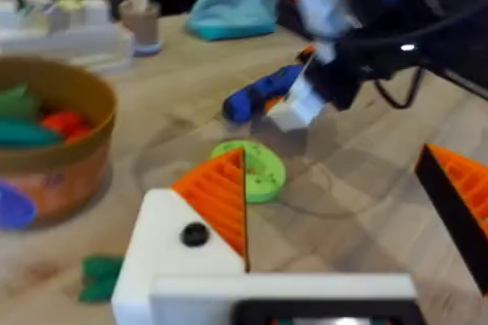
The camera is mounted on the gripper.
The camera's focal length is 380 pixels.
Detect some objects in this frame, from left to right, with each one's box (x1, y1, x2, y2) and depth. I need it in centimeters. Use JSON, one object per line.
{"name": "red toy", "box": [41, 110, 92, 142], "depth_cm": 33.8}
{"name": "dark green toy", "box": [77, 255, 124, 303], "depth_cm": 27.1}
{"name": "brown cup", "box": [119, 0, 160, 46], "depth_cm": 57.9}
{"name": "green toy slice", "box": [212, 140, 286, 203], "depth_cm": 42.1}

